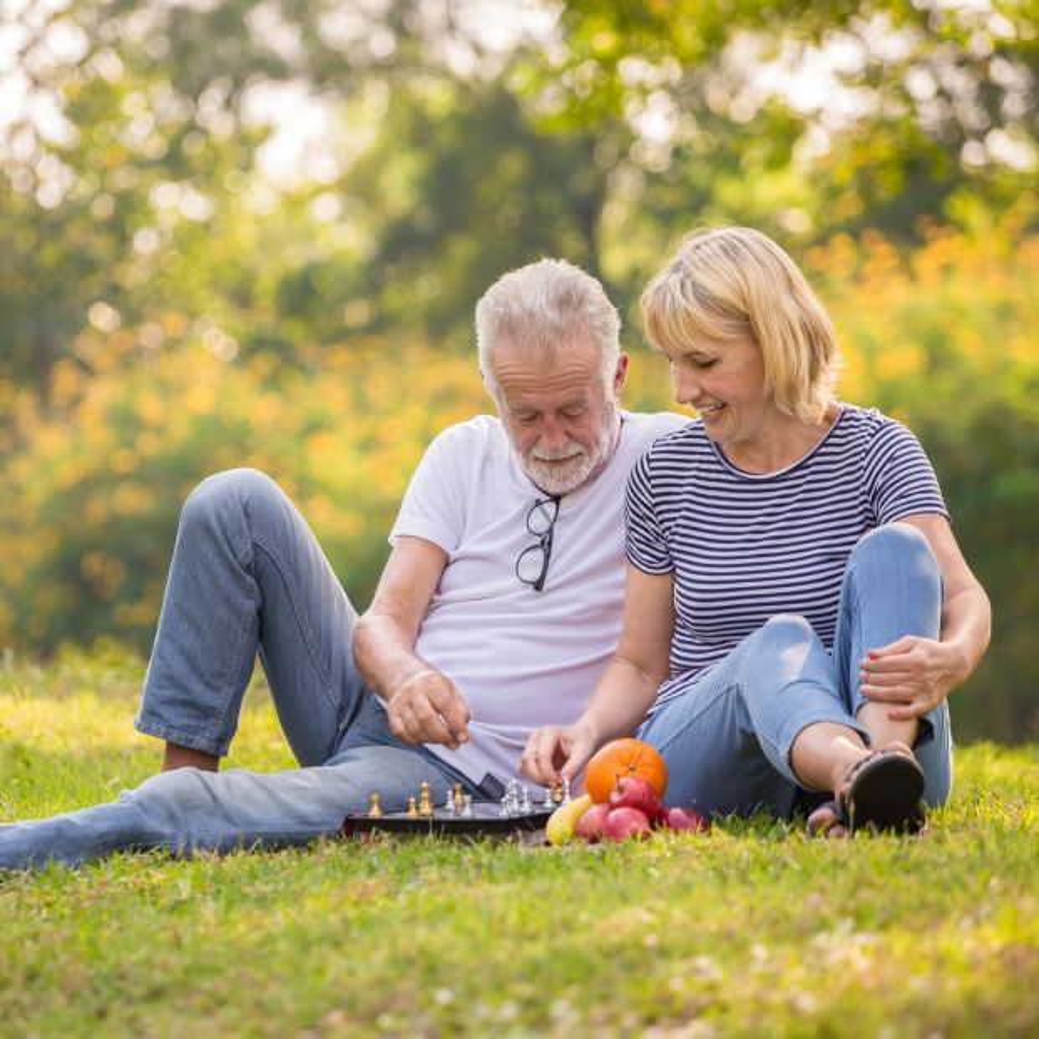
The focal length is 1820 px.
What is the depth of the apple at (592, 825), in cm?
442.2
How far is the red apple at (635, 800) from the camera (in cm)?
443.8
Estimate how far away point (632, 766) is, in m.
4.582
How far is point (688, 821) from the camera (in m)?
4.477
